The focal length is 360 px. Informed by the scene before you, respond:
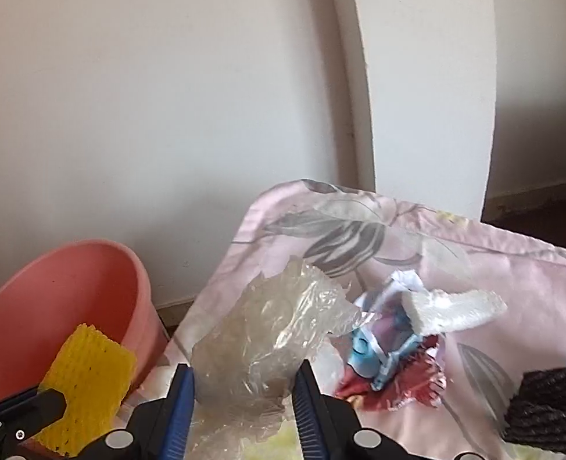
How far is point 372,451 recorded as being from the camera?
0.070m

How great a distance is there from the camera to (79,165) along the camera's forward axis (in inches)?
24.11

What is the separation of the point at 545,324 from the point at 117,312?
433 mm

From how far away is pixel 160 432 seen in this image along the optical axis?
76 mm

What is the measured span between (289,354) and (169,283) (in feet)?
2.517

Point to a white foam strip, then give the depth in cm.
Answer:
(451,311), 21.0 cm

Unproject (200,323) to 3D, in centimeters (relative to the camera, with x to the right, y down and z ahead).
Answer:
(-6.3, 7.2, 26.3)

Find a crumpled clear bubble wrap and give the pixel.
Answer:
(270, 338)

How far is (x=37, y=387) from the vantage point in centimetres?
15.2

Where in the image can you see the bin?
(54, 297)

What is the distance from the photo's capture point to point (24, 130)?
21.10 inches

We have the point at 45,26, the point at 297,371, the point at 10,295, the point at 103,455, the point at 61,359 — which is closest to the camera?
the point at 103,455

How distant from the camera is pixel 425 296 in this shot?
8.30 inches

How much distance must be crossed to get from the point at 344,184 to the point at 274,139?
0.609 ft

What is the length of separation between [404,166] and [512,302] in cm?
42.4

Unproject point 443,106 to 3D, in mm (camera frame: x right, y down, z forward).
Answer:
(284, -224, 563)

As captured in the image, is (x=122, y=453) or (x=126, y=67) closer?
(x=122, y=453)

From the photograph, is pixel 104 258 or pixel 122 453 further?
pixel 104 258

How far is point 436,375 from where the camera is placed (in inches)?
6.80

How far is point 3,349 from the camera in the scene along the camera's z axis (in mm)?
284
